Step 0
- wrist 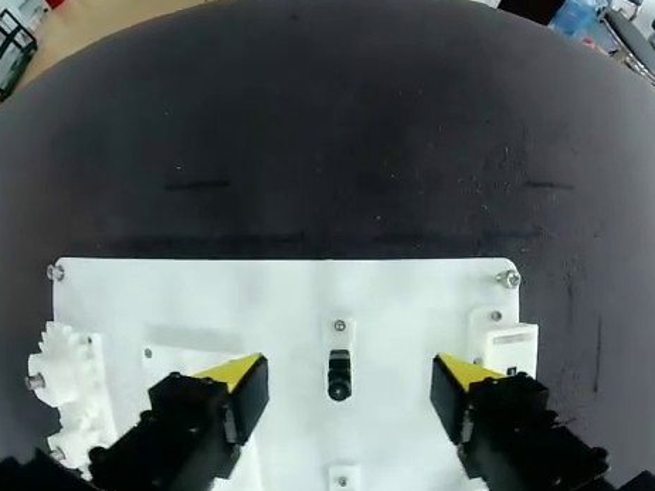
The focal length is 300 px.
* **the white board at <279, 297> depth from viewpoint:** 5.3 inches
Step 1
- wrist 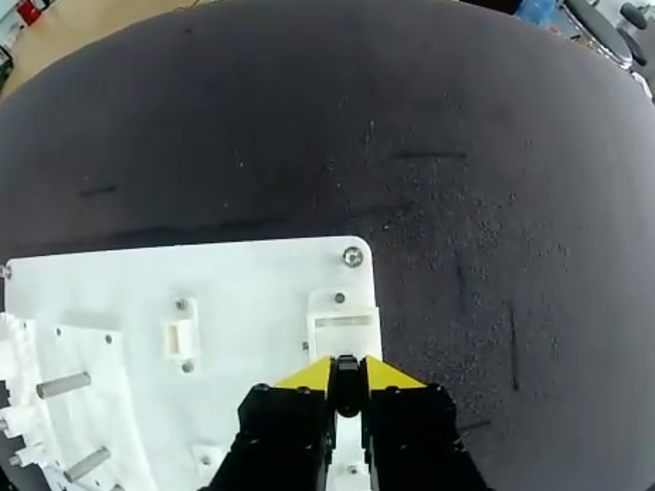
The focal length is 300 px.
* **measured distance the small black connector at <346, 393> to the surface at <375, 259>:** 2.9 inches
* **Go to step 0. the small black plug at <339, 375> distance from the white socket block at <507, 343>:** 2.9 inches
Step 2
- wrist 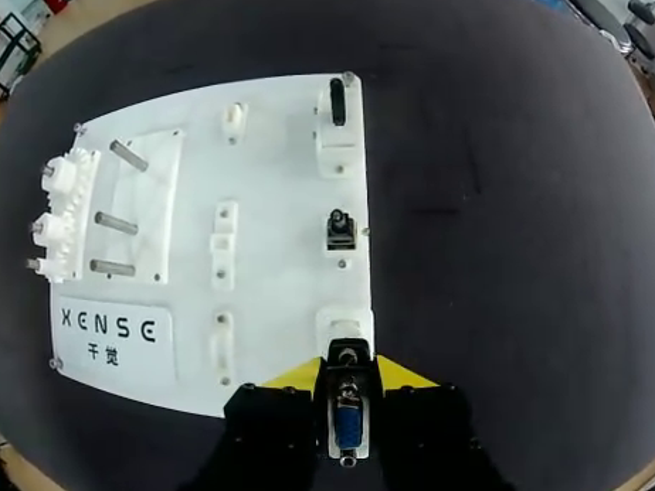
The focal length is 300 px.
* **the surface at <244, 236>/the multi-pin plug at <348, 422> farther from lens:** The surface at <244, 236>
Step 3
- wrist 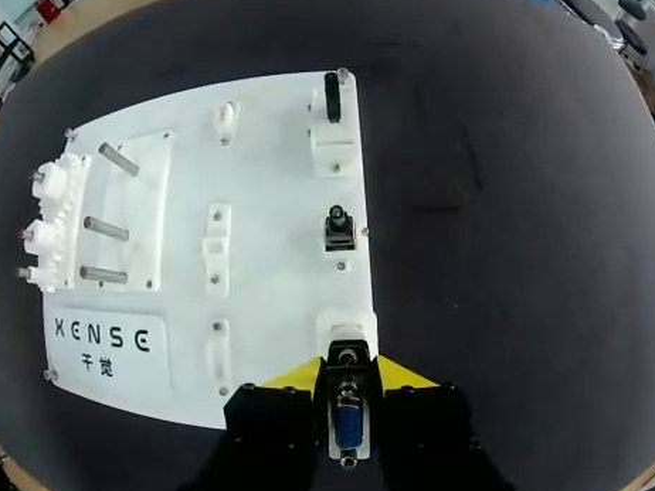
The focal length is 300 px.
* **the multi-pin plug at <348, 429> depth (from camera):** 3.6 inches
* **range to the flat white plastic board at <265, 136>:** 7.7 inches
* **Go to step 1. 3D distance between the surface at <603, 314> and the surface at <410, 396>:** 7.3 inches
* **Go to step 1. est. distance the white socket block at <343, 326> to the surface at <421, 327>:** 2.0 inches
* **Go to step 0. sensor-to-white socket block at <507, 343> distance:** 4.3 inches
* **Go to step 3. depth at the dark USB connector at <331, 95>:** 5.9 inches
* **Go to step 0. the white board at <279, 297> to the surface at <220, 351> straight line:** 1.6 inches
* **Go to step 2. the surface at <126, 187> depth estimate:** 7.8 inches
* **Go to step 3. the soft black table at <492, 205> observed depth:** 7.5 inches
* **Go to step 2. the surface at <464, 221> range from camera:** 7.7 inches
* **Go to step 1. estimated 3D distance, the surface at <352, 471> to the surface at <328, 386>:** 3.3 inches
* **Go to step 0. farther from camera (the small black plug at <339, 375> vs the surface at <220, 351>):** The surface at <220, 351>
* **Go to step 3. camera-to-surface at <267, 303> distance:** 6.9 inches
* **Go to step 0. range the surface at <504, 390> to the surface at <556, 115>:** 7.8 inches
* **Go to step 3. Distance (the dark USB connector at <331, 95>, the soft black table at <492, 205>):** 5.3 inches
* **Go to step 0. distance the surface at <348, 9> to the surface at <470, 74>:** 4.0 inches
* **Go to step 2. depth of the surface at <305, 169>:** 7.8 inches
